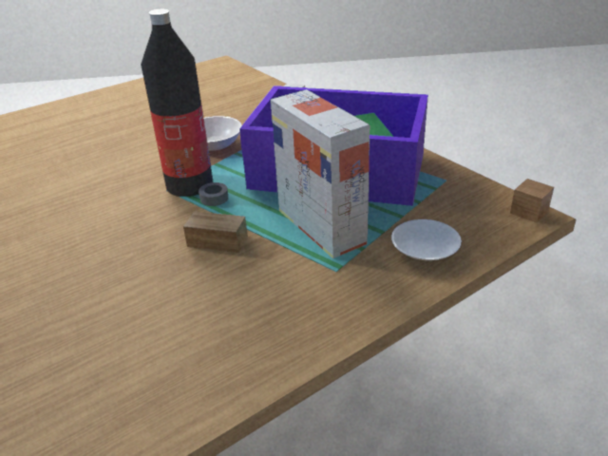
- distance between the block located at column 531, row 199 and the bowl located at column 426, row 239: 18.4 cm
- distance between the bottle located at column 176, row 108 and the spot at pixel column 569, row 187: 169.6 cm
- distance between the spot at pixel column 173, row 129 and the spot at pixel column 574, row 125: 216.0 cm
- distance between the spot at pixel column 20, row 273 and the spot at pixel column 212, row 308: 32.0 cm
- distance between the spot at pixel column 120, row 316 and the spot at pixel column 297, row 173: 32.9 cm
